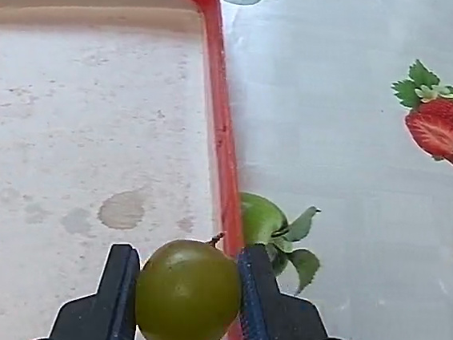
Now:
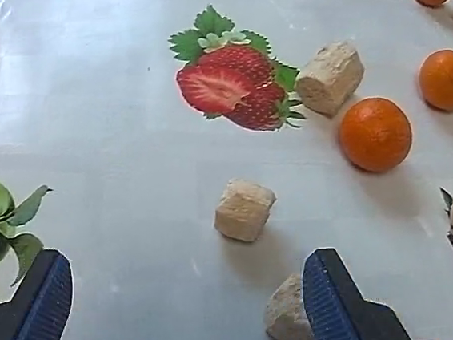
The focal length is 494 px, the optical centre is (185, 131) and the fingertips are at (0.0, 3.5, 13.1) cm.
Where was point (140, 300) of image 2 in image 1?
[402, 312]
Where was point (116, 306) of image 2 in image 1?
[384, 317]
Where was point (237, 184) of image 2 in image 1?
out of view
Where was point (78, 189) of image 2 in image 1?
[340, 213]
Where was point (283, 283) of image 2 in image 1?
out of view
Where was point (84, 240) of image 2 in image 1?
[353, 258]
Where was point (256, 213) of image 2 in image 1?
out of view
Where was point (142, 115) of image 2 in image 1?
[383, 152]
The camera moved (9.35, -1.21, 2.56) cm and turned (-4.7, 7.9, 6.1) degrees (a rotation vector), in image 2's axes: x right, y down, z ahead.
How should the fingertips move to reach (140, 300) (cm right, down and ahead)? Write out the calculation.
Match in image 1: (402, 312)
Lens distortion: too large to triangulate
Depth by eye ≈ 18.5 cm
Right of the camera ≈ -1.8 cm
Down from the camera ≈ 6.6 cm
From the fingertips = (right, down, depth) − fingertips = (-1.8, 6.6, 18.5) − (0.0, 3.5, 13.1) = (-1.8, 3.1, 5.4) cm
Would the fingertips close on that exact spot? no
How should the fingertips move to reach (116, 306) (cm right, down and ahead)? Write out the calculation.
Match in image 1: (384, 317)
Lens distortion: too large to triangulate
Depth by eye ≈ 18.3 cm
Right of the camera ≈ -2.7 cm
Down from the camera ≈ 6.8 cm
From the fingertips = (right, down, depth) − fingertips = (-2.7, 6.8, 18.3) − (0.0, 3.5, 13.1) = (-2.7, 3.3, 5.2) cm
Would the fingertips close on that exact spot? no
